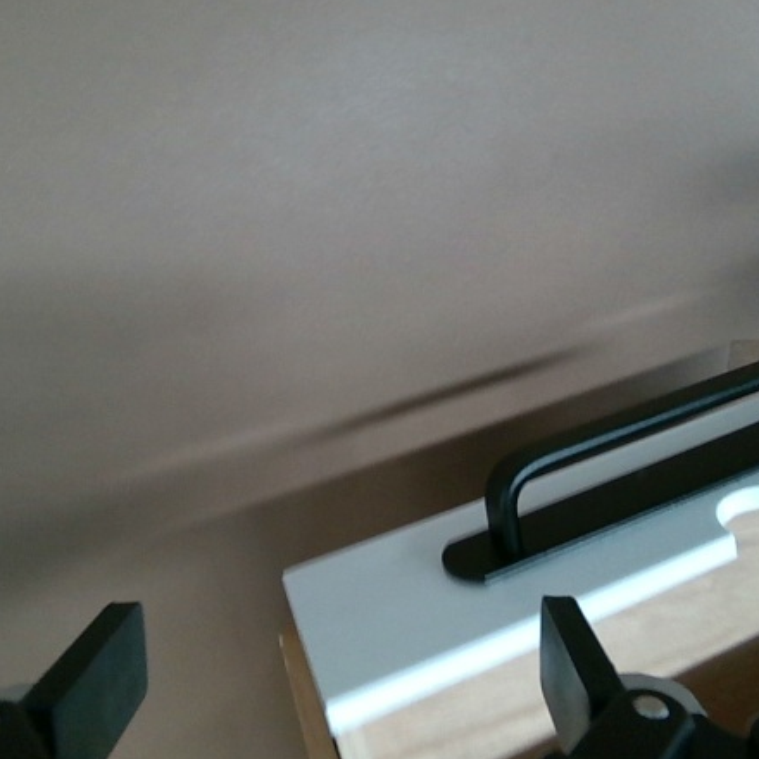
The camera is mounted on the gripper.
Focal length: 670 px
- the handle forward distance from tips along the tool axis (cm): 8.3
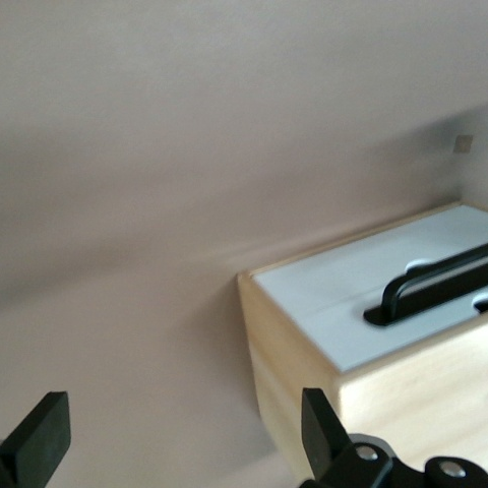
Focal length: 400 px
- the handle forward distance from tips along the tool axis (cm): 19.5
